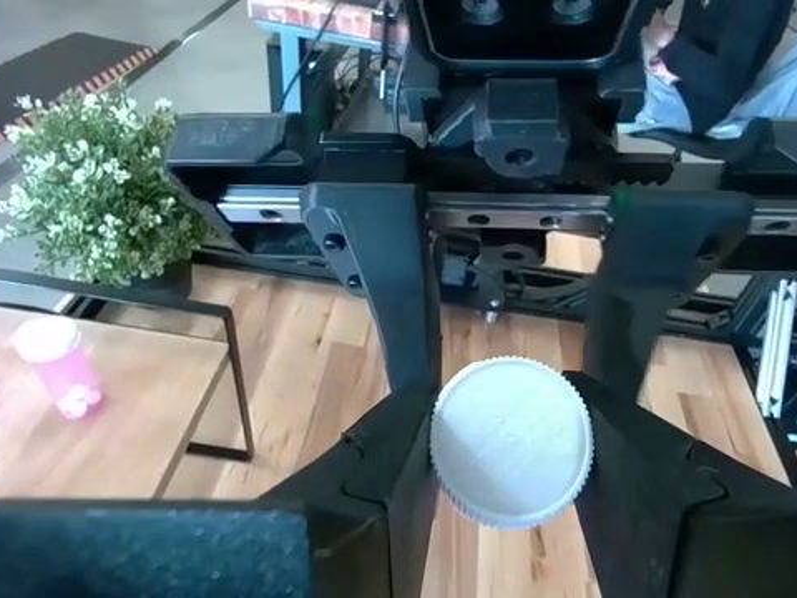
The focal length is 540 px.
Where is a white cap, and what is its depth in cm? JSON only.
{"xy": [510, 441], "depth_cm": 8.4}
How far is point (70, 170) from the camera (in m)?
0.43
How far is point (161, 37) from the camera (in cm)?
292.9
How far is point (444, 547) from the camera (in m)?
0.43
